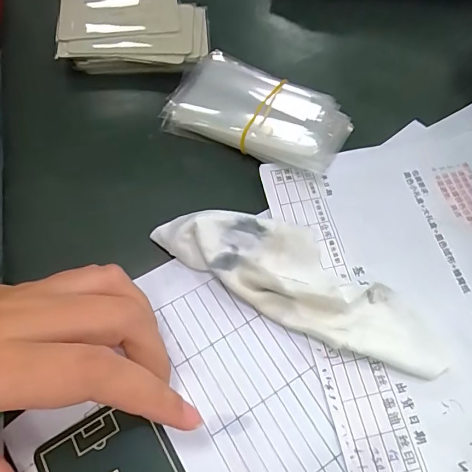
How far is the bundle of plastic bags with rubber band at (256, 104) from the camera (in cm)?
26.3
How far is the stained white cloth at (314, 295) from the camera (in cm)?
21.0
